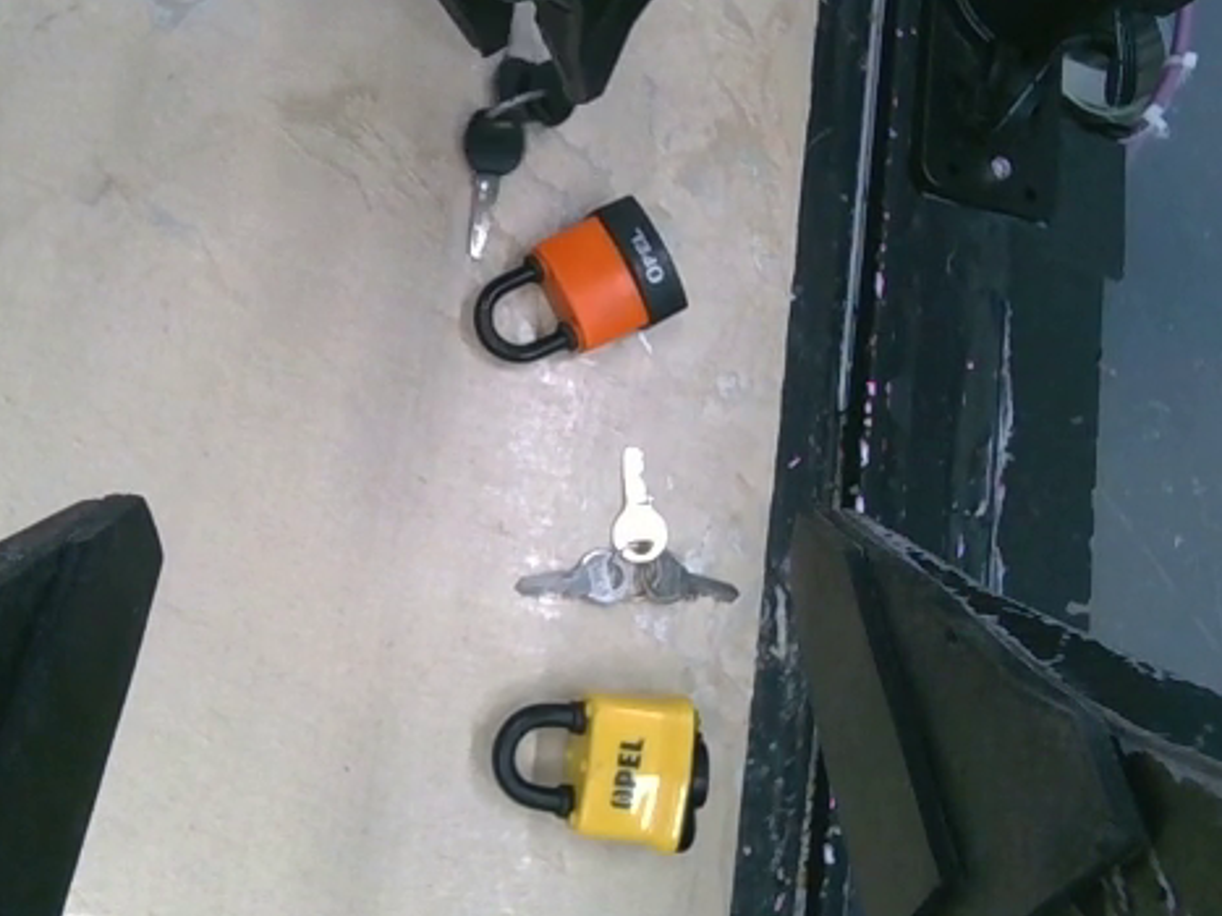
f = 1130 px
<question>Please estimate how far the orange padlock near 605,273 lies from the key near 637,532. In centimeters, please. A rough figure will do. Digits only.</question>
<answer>9</answer>
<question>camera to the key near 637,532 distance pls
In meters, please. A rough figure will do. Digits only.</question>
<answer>0.40</answer>
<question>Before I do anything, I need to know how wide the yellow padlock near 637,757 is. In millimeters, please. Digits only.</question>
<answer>43</answer>
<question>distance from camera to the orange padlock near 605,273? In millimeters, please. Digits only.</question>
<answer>393</answer>
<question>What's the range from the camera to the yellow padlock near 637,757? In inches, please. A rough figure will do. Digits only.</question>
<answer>14</answer>
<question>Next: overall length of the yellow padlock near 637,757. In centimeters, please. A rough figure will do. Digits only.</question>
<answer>7</answer>
